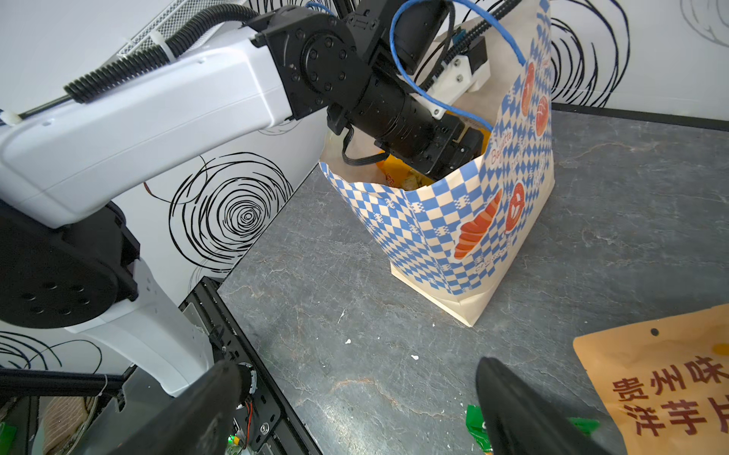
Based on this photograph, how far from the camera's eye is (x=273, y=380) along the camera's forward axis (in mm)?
464

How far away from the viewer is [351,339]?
443 mm

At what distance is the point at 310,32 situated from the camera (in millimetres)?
178

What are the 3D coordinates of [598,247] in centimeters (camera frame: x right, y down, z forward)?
(34.7, 2.9, 36.5)

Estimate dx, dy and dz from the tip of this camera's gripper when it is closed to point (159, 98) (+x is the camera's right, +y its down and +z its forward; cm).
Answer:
(-12.4, -12.6, 6.7)

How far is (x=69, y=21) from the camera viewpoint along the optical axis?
384 millimetres

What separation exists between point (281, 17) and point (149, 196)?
1.709 feet

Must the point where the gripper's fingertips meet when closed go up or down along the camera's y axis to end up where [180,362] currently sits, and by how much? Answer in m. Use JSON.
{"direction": "down", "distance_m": 0.111}

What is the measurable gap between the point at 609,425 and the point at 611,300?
13.6 cm

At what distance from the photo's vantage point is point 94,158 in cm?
16.1

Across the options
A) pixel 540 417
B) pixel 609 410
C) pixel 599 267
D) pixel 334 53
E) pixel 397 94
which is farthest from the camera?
pixel 599 267

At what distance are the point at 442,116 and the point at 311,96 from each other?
156 mm

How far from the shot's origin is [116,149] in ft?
0.539

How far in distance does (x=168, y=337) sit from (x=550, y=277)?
50.4cm

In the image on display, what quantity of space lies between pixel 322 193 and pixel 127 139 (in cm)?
49.1

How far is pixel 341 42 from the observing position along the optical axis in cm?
18.8

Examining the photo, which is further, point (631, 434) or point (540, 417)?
point (631, 434)

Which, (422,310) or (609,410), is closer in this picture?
(609,410)

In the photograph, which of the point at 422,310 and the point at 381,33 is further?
the point at 422,310

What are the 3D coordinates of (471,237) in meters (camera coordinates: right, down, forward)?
(0.110, 0.011, 0.243)

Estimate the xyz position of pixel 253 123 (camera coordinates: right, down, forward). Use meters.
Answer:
(-0.078, -0.072, 0.193)

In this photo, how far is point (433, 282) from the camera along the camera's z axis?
32.6cm

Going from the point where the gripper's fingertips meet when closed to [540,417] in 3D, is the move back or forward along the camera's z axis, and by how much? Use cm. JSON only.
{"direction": "back", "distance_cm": 3.1}

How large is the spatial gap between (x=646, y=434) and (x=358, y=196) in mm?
373

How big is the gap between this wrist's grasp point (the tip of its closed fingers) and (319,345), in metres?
0.402

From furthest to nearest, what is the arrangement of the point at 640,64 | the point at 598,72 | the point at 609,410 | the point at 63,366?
the point at 63,366 → the point at 598,72 → the point at 640,64 → the point at 609,410

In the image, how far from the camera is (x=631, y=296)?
32.6 cm
